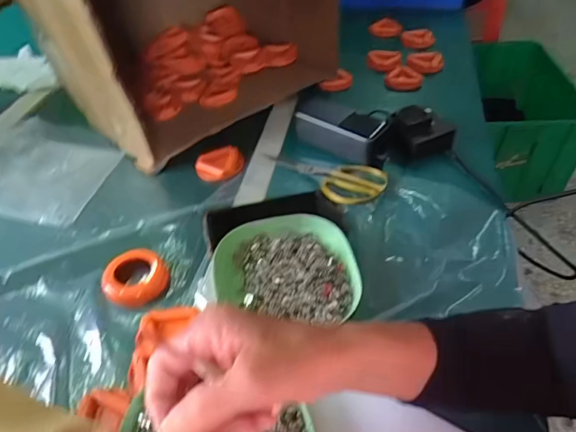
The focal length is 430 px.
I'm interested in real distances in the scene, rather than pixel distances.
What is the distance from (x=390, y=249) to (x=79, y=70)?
477 millimetres

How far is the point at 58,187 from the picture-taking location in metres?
0.617

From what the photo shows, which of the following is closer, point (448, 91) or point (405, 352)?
point (405, 352)

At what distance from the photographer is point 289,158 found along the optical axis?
63.5 centimetres

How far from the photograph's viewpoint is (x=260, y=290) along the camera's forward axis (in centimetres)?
44.3

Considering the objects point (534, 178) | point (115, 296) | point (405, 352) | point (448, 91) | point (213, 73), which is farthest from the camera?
point (534, 178)

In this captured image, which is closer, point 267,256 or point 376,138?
point 267,256

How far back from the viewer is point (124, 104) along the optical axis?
0.566 metres

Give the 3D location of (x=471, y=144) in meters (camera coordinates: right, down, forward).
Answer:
(0.610, -0.235, 1.397)

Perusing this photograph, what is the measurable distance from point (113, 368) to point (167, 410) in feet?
0.712

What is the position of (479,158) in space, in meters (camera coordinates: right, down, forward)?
(0.661, -0.197, 1.454)

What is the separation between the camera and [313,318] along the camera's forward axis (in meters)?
0.419

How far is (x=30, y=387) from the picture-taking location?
0.414 m

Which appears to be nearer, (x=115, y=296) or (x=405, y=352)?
(x=405, y=352)

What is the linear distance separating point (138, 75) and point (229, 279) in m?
0.426

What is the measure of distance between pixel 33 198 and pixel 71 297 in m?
0.193

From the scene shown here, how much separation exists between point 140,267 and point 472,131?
3.940 feet

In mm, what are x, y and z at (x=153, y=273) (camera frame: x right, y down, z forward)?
(-149, 65, 484)

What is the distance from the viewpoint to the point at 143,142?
60.3 cm

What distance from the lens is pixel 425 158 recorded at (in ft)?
1.943

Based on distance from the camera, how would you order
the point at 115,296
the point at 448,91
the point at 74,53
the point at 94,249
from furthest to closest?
1. the point at 448,91
2. the point at 74,53
3. the point at 94,249
4. the point at 115,296

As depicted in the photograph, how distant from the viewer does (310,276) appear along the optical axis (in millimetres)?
440

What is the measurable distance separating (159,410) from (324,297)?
0.223 meters
